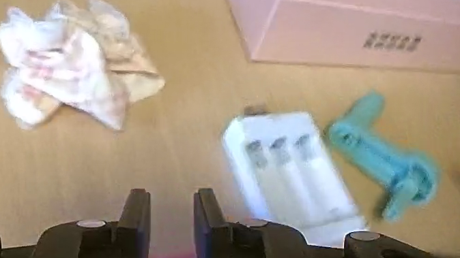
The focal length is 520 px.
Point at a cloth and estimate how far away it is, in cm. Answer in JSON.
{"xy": [82, 59], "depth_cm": 24.5}
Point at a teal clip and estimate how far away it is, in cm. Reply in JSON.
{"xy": [408, 175], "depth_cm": 24.6}
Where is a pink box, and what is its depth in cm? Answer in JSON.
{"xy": [291, 16], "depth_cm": 29.0}
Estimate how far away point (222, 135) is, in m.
0.269
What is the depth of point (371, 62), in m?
0.335
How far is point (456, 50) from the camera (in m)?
0.345
